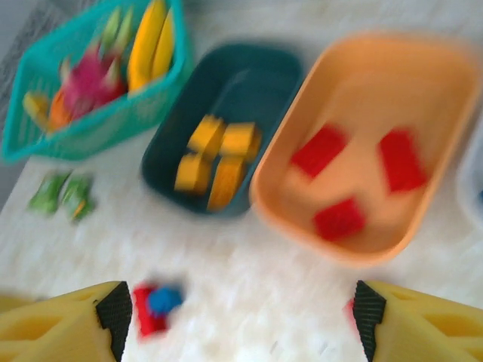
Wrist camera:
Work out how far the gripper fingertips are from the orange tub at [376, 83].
about 36.3 cm
